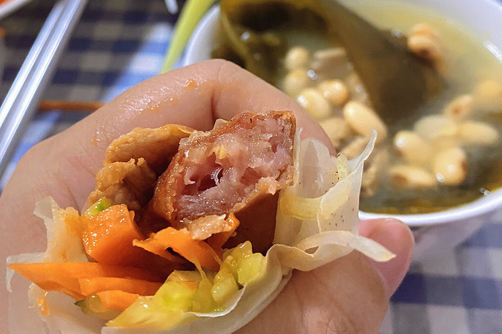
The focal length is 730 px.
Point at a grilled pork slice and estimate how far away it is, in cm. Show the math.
Location: (228, 168)
Edge pixels: (153, 209), (294, 129)
Size in pixels = sqrt((294 - 153)^2 + (209 - 129)^2) = 162 px
Physical size: about 3.0 cm
Distance = focal length * physical size / size in pixels = 730 * 3.0 / 162 = 13.5 cm
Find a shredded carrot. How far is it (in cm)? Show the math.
Location: (69, 275)
Edge pixels: (10, 267), (142, 272)
Size in pixels = sqrt((142 - 10)^2 + (272 - 267)^2) = 132 px
Physical size: about 2.3 cm
Distance = focal length * physical size / size in pixels = 730 * 2.3 / 132 = 12.7 cm
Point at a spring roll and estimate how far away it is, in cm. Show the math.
Location: (184, 239)
Edge pixels: (10, 322), (371, 148)
Size in pixels = sqrt((371 - 10)^2 + (322 - 148)^2) = 401 px
Physical size: about 7.3 cm
Distance = focal length * physical size / size in pixels = 730 * 7.3 / 401 = 13.3 cm
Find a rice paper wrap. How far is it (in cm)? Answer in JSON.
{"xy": [293, 246], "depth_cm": 13.6}
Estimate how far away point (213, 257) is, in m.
0.132
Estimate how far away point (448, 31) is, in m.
0.268
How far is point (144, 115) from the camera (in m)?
0.168
